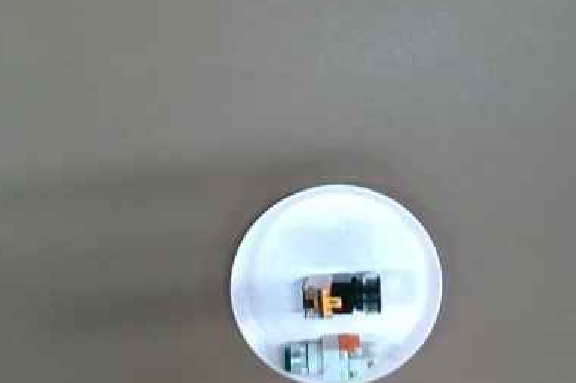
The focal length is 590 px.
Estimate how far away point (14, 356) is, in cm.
54.0
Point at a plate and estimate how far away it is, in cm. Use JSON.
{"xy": [326, 229], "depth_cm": 51.2}
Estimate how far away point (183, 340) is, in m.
0.539
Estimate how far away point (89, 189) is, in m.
0.499
